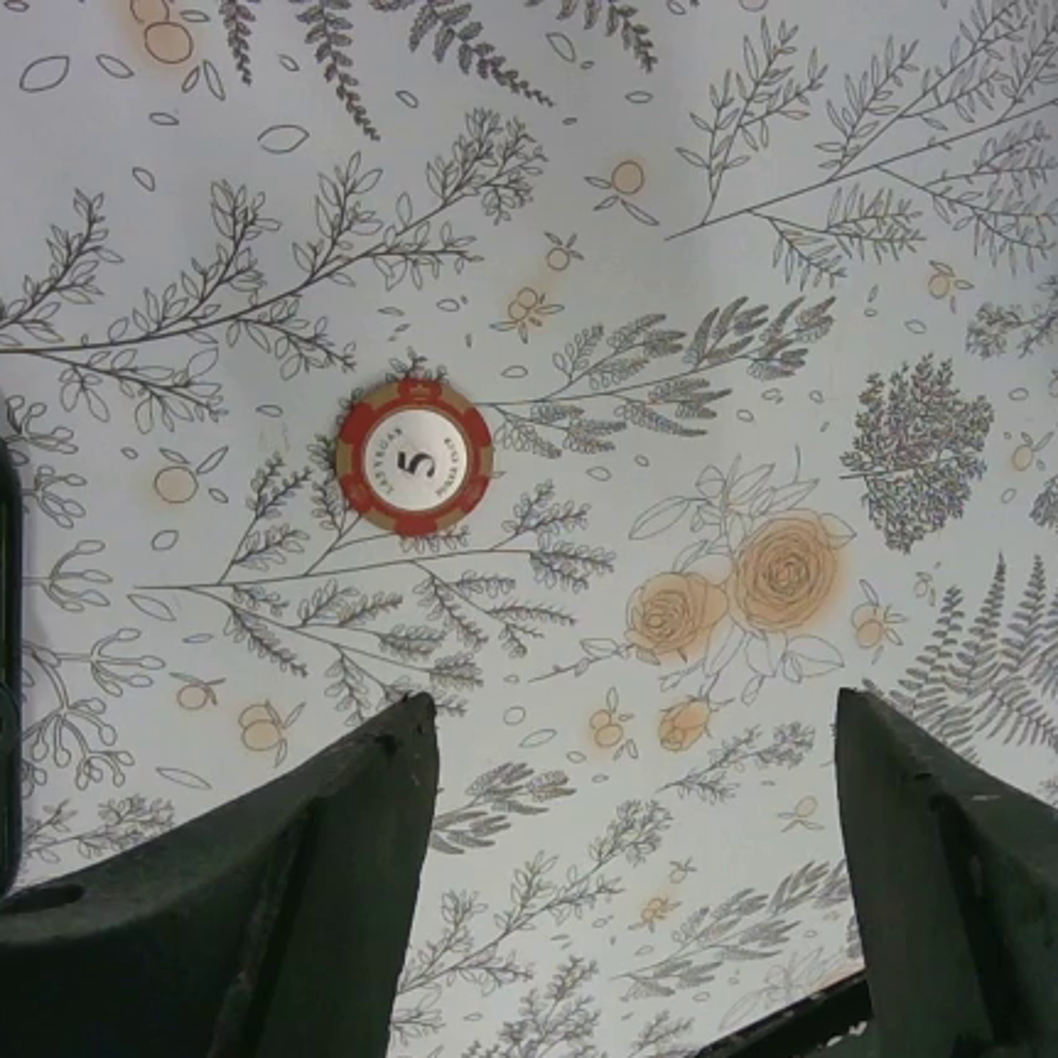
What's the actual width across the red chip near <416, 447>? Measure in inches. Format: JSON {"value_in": 1.5}
